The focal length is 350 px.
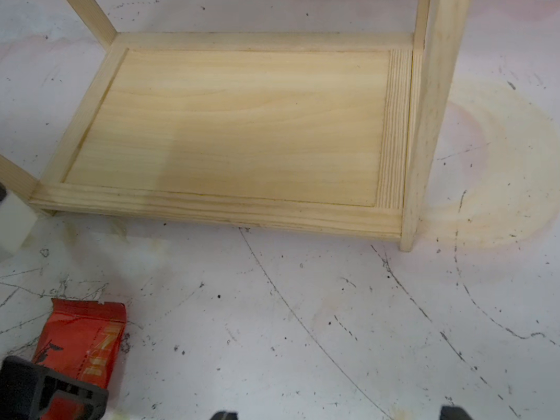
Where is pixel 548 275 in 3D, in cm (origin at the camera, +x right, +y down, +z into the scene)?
(18.0, 4.1, 20.8)

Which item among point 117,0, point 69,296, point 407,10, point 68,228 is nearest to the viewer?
point 69,296

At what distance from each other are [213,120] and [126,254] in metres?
0.122

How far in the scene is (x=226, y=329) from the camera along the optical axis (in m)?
0.249

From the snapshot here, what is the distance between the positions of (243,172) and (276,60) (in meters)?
0.111

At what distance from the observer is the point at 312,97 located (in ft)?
0.969

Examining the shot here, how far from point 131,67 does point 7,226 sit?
0.219m

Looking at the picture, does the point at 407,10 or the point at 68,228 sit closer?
the point at 68,228

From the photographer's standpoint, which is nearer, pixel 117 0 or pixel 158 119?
pixel 158 119

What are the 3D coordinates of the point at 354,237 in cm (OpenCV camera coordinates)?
(5.6, 2.0, 25.4)

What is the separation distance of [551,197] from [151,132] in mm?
321

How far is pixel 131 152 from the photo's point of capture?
0.316 meters

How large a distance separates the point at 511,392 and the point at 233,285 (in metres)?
0.193

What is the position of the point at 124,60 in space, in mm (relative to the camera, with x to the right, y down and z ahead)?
(-144, -132, 370)

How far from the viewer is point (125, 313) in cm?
26.8

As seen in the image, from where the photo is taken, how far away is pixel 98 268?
298mm

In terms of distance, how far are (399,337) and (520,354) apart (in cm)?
7.4

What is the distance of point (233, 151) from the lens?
0.290 m

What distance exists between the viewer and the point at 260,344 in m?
0.238

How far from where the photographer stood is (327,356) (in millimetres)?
224

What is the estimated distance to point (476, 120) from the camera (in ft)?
0.895

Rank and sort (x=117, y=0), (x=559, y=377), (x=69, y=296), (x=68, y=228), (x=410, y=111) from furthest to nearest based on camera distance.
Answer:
(x=117, y=0) > (x=68, y=228) > (x=69, y=296) > (x=410, y=111) > (x=559, y=377)

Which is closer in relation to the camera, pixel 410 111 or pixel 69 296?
pixel 410 111
